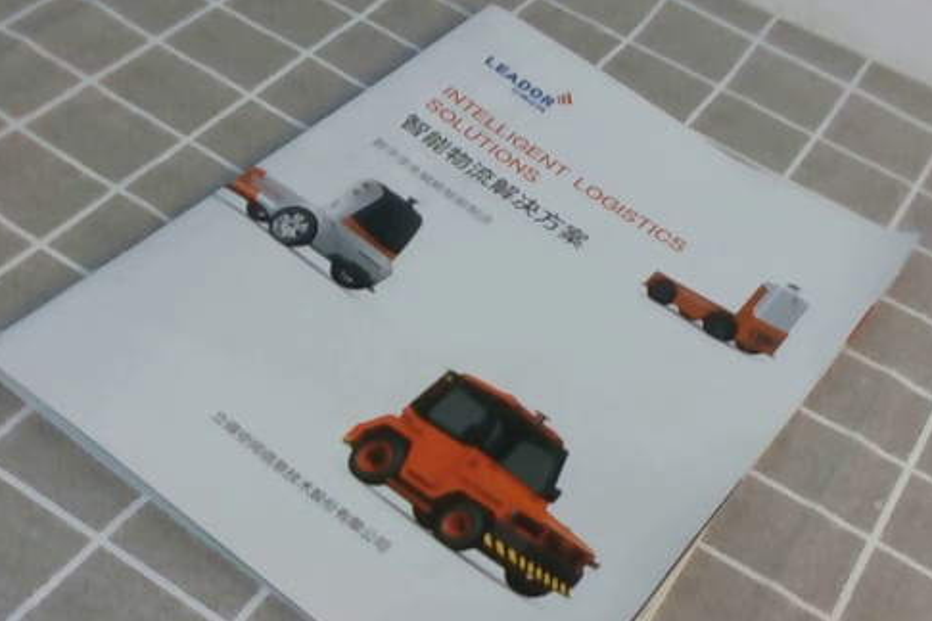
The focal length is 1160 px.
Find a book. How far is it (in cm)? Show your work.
Position in the image: (476, 361)
Edge pixels: (261, 161), (717, 508)
Apparent span = √((717 - 261)² + (508 - 161)²) = 573 px
Real span ≈ 21.6 cm
Distance = focal length · real span / apparent span = 1160 · 21.6 / 573 = 43.7 cm
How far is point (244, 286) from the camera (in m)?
0.414
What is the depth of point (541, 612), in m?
0.358
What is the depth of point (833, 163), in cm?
52.4
